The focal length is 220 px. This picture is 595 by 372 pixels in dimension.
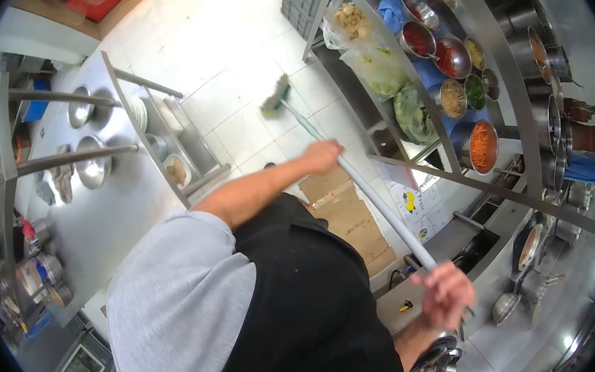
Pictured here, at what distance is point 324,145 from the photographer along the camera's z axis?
57.2cm

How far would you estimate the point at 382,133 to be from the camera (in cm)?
124.2

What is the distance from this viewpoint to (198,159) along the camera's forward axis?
1201 millimetres

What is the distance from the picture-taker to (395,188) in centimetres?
158.0

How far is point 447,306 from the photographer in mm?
227

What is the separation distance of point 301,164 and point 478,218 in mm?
1755

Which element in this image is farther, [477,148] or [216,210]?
[477,148]

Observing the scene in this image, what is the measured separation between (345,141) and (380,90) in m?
0.560

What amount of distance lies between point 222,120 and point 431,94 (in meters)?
1.272

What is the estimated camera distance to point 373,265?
67.03 inches

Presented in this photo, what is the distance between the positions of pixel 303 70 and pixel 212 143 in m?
0.803

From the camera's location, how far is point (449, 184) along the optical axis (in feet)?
5.122

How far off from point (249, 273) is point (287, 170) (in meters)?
0.287

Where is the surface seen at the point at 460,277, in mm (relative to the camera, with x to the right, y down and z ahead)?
(234, 136, 231)

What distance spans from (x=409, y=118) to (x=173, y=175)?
39.76 inches

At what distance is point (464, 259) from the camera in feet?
4.501

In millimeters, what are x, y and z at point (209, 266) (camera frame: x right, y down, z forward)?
(-90, 83, 201)

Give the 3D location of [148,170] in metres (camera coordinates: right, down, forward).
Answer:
(-0.432, -0.042, 0.527)

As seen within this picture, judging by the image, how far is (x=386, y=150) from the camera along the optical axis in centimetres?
129.2
